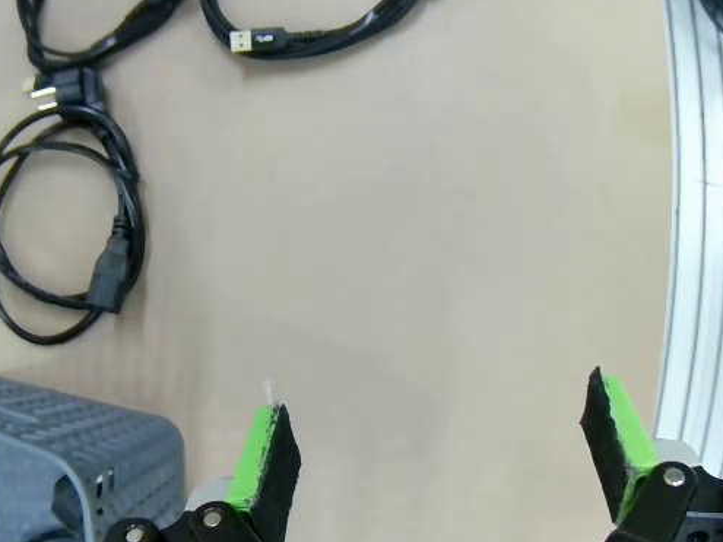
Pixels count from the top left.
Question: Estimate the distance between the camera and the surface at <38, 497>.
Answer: 33.1 cm

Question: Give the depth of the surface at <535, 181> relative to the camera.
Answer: 30.5 cm

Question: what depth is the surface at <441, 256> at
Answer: 31.0 cm

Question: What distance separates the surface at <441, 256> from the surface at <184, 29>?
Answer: 23.7 cm

